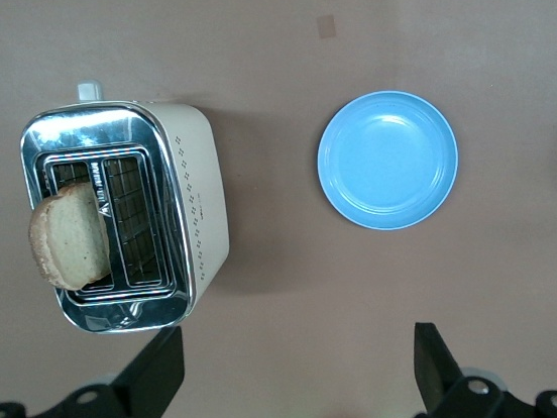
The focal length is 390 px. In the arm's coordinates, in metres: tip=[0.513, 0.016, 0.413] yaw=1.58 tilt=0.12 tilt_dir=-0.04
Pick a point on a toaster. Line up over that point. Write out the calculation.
Toaster: at (146, 154)
Going straight down, the gripper lands at: (320, 172)
Offset right in the image ≈ -0.171 m
Offset up in the image ≈ 0.048 m
Image right, in the arm's axes = (cos(yaw), sin(yaw)) = (cos(1.58), sin(1.58)) = (-0.009, 1.000)
Image up, in the arm's axes = (-sin(yaw), cos(yaw)) = (-1.000, -0.009)
Move = offset right × image right + offset up × image up = -0.171 × (-0.009, 1.000) + 0.048 × (-1.000, -0.009) = (-0.046, -0.171) m
Goal = tip + move = (0.513, 0.016) + (-0.046, -0.171) = (0.467, -0.155) m
Length of the move = √((-0.046)² + (-0.171)²) = 0.177 m
Lined up already (within 0.02 m)? 0.177 ≥ 0.02, so no
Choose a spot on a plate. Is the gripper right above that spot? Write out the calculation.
Plate: at (388, 145)
Going straight down, the gripper lands at: (320, 172)
Offset right in the image ≈ 0.098 m
Offset up in the image ≈ 0.034 m
Image right, in the arm's axes = (cos(yaw), sin(yaw)) = (cos(1.58), sin(1.58)) = (-0.009, 1.000)
Image up, in the arm's axes = (-sin(yaw), cos(yaw)) = (-1.000, -0.009)
Move = offset right × image right + offset up × image up = 0.098 × (-0.009, 1.000) + 0.034 × (-1.000, -0.009) = (-0.035, 0.098) m
Goal = tip + move = (0.513, 0.016) + (-0.035, 0.098) = (0.478, 0.114) m
Length of the move = √((-0.035)² + 0.098²) = 0.104 m
Lined up (within 0.02 m)? 0.104 ≥ 0.02, so no
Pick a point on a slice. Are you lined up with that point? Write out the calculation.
Slice: at (68, 235)
Going straight down, the gripper lands at: (320, 172)
Offset right in the image ≈ -0.246 m
Offset up in the image ≈ -0.028 m
Image right, in the arm's axes = (cos(yaw), sin(yaw)) = (cos(1.58), sin(1.58)) = (-0.009, 1.000)
Image up, in the arm's axes = (-sin(yaw), cos(yaw)) = (-1.000, -0.009)
Move = offset right × image right + offset up × image up = -0.246 × (-0.009, 1.000) + (-0.028) × (-1.000, -0.009) = (0.030, -0.246) m
Goal = tip + move = (0.513, 0.016) + (0.030, -0.246) = (0.543, -0.230) m
Length of the move = √(0.030² + (-0.246)²) = 0.248 m
Lined up (within 0.02 m)? 0.248 ≥ 0.02, so no
